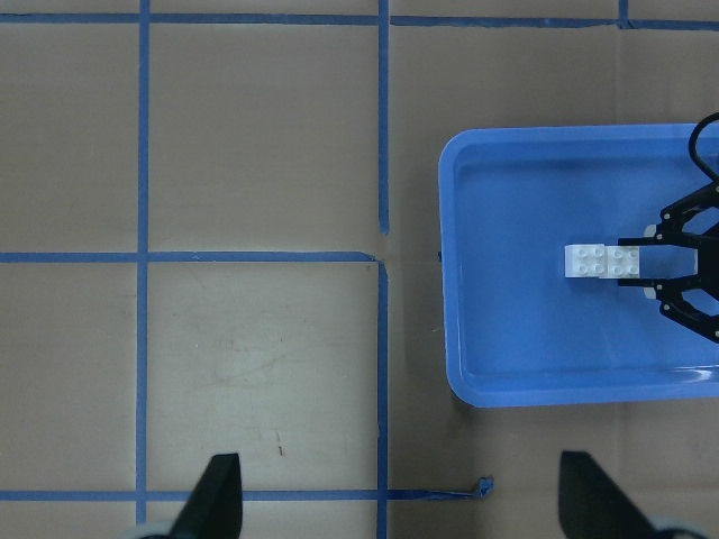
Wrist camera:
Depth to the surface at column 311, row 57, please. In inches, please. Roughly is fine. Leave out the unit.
21
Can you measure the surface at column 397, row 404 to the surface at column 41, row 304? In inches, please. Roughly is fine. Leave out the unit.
15
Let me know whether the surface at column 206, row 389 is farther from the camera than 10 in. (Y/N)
Y.
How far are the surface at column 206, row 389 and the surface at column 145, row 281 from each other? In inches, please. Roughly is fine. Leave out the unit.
5
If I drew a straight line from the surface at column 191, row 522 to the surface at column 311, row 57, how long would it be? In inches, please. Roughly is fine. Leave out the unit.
20
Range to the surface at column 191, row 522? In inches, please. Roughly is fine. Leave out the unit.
4
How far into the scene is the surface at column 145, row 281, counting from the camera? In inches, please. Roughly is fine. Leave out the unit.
21
